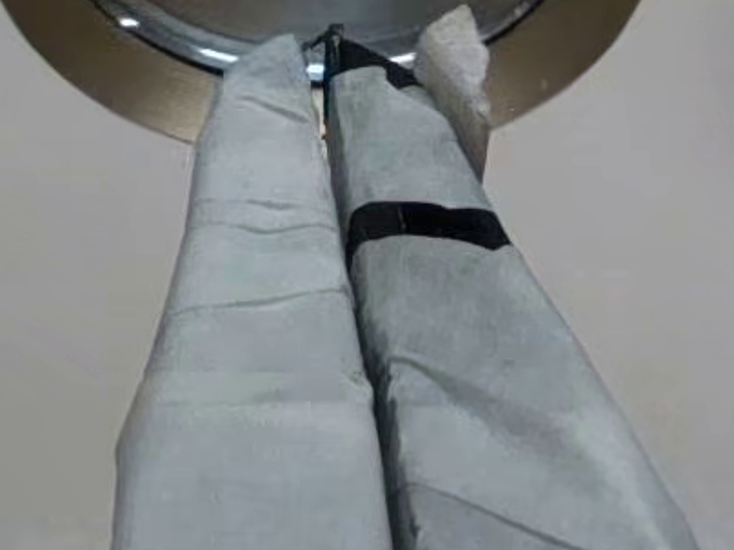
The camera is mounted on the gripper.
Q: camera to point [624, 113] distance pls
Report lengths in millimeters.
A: The camera is 476 mm from point [624, 113].
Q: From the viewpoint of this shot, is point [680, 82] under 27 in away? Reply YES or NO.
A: YES
